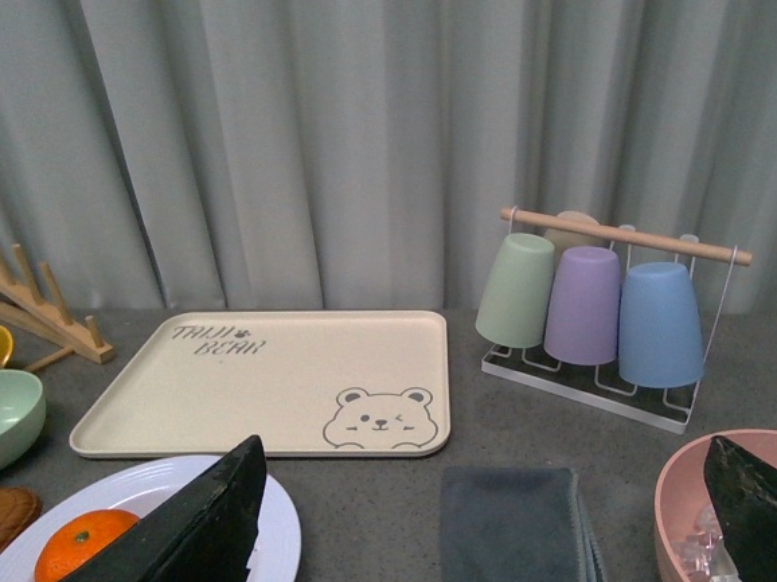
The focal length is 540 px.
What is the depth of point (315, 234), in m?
0.740
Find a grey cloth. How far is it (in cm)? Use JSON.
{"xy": [518, 534], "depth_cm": 43.0}
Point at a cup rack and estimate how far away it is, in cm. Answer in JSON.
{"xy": [586, 390], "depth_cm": 59.6}
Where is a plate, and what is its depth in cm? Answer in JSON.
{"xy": [274, 536], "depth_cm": 40.3}
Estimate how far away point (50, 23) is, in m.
0.593
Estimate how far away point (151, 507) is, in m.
0.438
